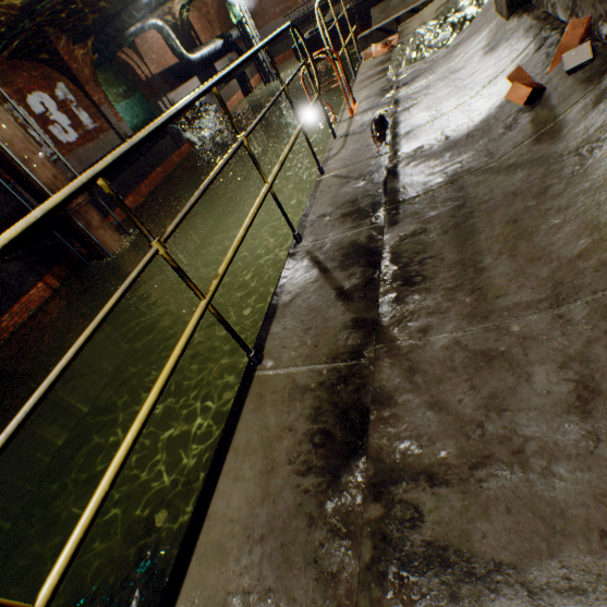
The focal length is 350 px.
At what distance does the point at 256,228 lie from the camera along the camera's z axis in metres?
16.7

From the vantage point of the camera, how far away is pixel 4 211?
45.3 ft

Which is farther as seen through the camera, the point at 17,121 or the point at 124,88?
the point at 124,88

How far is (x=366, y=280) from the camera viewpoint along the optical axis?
2.23 metres

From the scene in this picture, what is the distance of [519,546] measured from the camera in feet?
3.15

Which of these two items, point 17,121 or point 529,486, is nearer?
point 529,486

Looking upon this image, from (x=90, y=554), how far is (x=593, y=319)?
10.5 metres

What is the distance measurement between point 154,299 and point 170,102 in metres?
14.2

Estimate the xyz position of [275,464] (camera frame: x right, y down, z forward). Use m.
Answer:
(-0.13, 0.74, 1.60)

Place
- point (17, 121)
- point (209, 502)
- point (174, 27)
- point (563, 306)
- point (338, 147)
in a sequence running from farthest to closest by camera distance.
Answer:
point (174, 27) → point (17, 121) → point (338, 147) → point (209, 502) → point (563, 306)

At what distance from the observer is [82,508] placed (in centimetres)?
876

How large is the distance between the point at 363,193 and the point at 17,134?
9.64 m

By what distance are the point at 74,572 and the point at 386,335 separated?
10051mm

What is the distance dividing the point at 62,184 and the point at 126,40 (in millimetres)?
10788

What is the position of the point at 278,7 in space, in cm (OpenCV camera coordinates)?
(-202, -2335, 2701)

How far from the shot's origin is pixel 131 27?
1489 centimetres

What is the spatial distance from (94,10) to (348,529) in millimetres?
17273

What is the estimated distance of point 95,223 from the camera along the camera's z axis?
9679 millimetres

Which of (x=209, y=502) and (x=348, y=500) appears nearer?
(x=348, y=500)

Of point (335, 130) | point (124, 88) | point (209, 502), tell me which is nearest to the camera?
point (209, 502)

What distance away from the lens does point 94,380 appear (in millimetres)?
10846

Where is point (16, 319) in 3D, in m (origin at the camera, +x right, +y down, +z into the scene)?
(-7.83, 0.43, 9.25)

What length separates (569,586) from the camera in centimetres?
86
